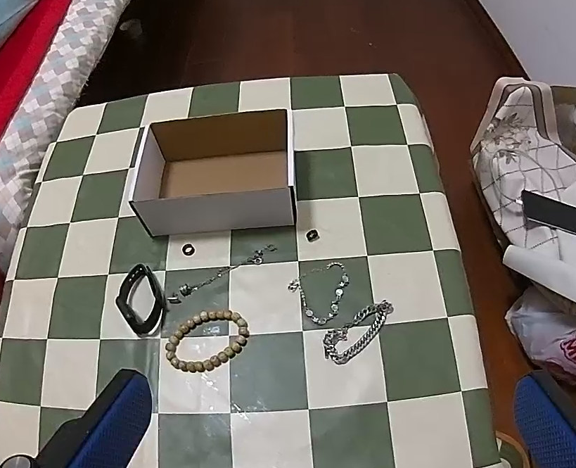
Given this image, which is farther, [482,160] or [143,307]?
[482,160]

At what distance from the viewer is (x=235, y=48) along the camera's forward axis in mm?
1459

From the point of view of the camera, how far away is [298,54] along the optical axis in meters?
1.407

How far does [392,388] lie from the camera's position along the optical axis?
15.73 inches

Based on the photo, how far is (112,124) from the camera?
632 mm

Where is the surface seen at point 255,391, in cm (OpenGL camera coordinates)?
(-3.4, -15.5, -41.0)

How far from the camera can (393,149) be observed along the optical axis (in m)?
0.558

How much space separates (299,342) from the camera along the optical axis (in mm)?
434

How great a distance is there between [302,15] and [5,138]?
1.280 m

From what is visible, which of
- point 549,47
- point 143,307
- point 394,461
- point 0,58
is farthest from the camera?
point 549,47

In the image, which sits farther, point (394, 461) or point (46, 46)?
point (46, 46)

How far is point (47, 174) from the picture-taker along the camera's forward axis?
593 mm

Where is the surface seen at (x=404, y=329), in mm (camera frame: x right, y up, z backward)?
(119, -99, -431)

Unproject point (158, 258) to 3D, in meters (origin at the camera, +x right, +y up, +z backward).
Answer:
(-0.154, -0.028, -0.499)

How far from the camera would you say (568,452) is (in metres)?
0.069

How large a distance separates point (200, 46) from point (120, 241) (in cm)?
119.9

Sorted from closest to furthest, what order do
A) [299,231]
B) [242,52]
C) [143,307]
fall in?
1. [143,307]
2. [299,231]
3. [242,52]

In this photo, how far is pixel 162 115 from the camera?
630 mm

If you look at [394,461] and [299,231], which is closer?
[394,461]

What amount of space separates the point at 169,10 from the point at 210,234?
1568 millimetres

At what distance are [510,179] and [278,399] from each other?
0.677 metres

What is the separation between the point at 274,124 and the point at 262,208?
12.0cm

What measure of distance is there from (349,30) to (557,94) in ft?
2.905
